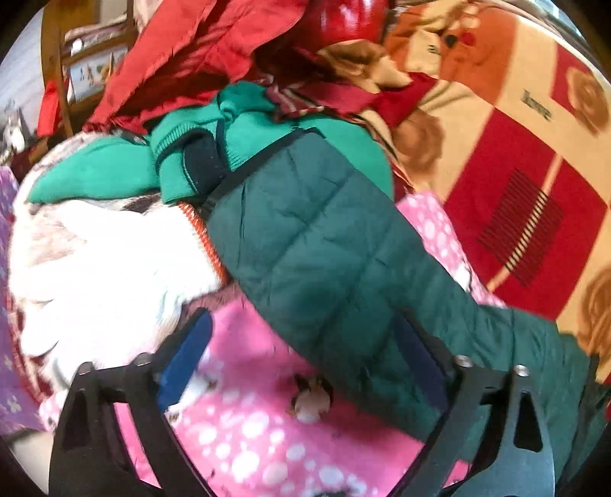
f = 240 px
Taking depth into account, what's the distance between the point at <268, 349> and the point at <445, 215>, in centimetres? It's about 25 centimetres.
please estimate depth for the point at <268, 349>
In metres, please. The depth is 0.14 metres.
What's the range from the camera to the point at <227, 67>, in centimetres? 13 centimetres, roughly.
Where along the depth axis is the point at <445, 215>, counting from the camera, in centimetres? That's 25 centimetres.
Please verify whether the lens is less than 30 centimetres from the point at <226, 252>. Yes.
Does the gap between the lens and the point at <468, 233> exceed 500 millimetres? No.
